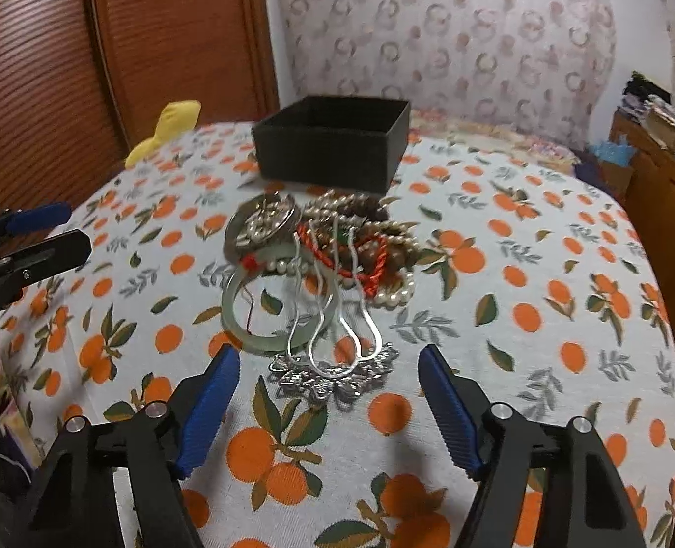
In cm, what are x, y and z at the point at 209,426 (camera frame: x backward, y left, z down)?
(-8.1, 4.1, 4.9)

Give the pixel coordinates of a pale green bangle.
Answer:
(277, 310)

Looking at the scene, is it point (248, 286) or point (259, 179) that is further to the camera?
point (259, 179)

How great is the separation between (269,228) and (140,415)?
180 millimetres

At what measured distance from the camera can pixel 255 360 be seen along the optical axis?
15.5cm

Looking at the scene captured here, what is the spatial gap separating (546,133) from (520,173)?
1933 mm

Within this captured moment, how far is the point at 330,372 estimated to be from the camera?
14.7 centimetres

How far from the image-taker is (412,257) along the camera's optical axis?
7.41 inches

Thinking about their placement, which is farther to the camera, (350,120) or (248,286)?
(350,120)

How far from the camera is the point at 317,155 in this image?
0.248 metres

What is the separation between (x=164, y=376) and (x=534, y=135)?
2.285 meters

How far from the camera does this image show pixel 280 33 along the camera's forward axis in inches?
67.76

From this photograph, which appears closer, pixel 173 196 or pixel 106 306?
pixel 106 306

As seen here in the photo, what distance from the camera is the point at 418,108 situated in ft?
6.087

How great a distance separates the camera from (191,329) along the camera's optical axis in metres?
0.170

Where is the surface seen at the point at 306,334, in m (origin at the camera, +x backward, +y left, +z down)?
(-0.165, 0.017, 0.034)

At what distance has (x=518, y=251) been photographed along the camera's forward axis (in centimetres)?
20.1

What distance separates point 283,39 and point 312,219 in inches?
93.43

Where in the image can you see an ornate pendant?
(336, 374)
